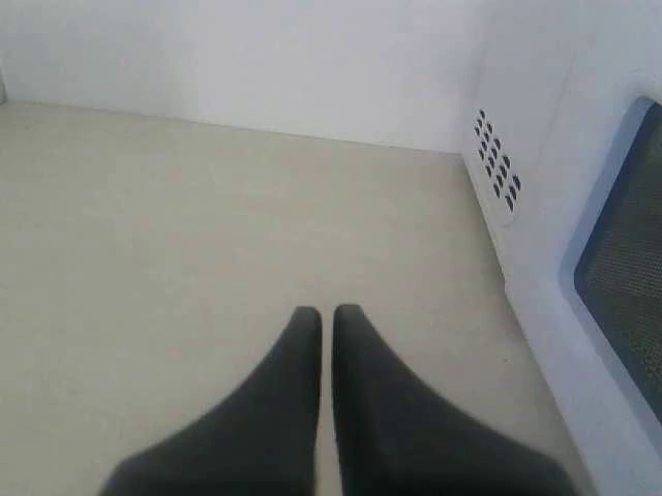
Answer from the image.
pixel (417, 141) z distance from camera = 63 cm
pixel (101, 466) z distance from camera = 26 cm
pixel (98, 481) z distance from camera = 25 cm
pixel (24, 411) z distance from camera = 28 cm
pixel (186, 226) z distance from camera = 45 cm
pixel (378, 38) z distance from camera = 57 cm
